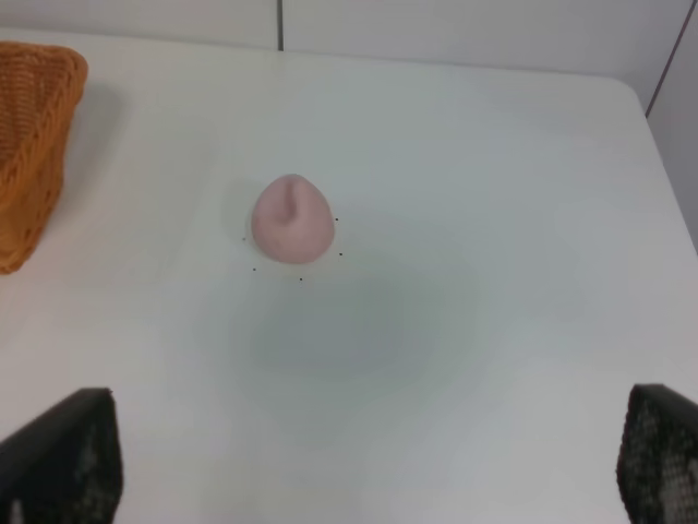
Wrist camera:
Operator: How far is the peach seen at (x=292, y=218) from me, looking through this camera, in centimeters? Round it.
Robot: About 49 cm
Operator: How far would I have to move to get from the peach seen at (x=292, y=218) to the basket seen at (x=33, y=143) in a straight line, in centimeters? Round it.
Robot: About 18 cm
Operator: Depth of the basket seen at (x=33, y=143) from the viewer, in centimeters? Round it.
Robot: About 45 cm
